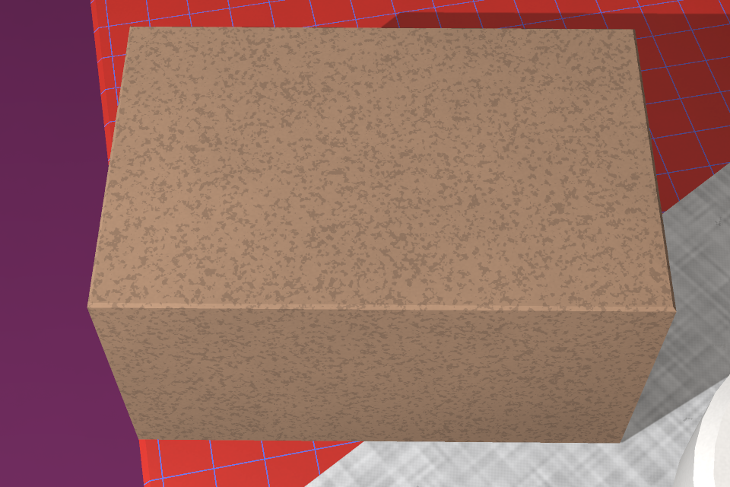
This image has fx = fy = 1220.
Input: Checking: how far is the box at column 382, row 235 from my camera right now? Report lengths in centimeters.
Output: 28.6 cm.
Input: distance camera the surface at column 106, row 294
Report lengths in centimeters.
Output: 27.7 cm.
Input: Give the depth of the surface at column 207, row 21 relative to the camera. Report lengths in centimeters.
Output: 42.4 cm.
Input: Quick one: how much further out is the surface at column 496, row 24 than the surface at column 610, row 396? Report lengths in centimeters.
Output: 11.1 cm.
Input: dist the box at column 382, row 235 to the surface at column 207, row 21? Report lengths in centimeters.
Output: 16.8 cm.
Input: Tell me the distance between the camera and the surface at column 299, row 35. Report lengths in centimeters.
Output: 32.0 cm.
